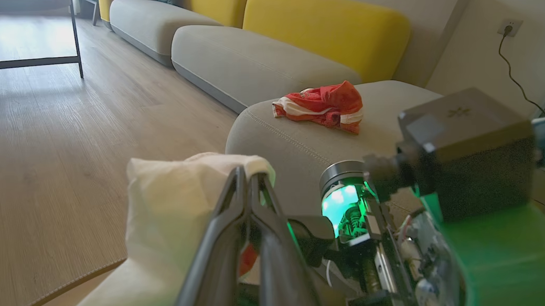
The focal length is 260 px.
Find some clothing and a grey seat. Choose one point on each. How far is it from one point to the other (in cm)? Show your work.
Clothing: at (328, 105), depth ≈ 62.3 cm
Grey seat: at (300, 145), depth ≈ 60.1 cm
Gap in the image plane ≈ 12.2 cm
Depth gap = 62.3 − 60.1 = 2.2 cm
Straight-line distance = √(gap in the image plane² + depth gap²) = √(12.2² + 2.2²) = 12.4 cm
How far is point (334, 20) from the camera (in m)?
1.487
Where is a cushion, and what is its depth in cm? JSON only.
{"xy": [244, 67], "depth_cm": 125.8}
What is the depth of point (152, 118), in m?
1.254
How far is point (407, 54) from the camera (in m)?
1.582
